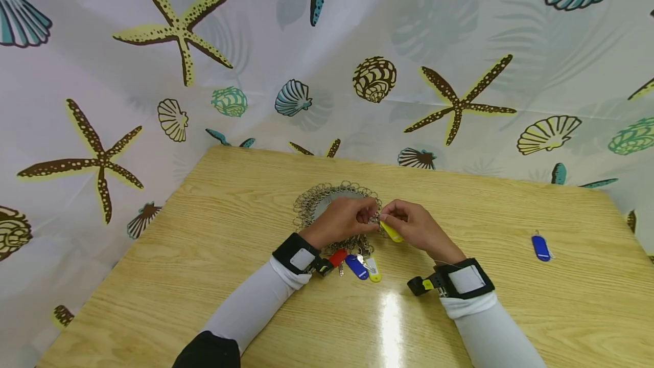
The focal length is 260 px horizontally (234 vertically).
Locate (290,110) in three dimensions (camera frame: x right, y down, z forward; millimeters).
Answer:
(-78, -180, 569)

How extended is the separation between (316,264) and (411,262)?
18.9cm

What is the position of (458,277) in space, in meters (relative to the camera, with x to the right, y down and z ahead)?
(0.186, 0.145, 0.358)

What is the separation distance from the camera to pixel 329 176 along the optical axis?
0.639 m

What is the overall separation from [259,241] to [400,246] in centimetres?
28.4

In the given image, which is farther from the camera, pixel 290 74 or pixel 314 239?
pixel 290 74

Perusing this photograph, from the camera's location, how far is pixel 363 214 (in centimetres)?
49.4

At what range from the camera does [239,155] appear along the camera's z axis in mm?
711

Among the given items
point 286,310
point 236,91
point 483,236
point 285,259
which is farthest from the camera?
point 236,91

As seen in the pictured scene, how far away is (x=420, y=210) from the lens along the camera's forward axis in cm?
42.9

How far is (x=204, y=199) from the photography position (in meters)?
0.604

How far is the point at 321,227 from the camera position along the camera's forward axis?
419 millimetres

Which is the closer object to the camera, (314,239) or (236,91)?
(314,239)

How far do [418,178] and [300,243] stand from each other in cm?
37.0

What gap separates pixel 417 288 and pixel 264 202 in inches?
14.54

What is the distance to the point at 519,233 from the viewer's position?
20.51 inches

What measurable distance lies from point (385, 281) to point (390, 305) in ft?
0.142

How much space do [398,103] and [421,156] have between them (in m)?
0.169

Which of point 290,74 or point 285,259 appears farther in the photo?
point 290,74

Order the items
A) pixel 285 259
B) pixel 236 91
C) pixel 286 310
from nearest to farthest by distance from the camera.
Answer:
pixel 285 259 → pixel 286 310 → pixel 236 91

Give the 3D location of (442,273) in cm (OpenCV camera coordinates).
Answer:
(17.2, 14.8, 37.8)

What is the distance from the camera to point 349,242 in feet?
1.668

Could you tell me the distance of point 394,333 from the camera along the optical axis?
40.6 cm
